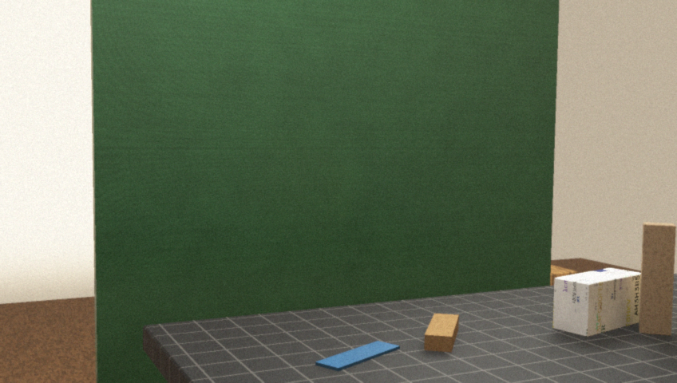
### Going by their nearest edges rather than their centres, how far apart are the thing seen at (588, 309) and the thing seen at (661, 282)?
1.2 centimeters

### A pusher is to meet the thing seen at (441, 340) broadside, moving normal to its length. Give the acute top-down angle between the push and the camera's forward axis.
77 degrees

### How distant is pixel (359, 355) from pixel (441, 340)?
8.8 centimeters

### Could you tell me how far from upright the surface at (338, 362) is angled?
90 degrees

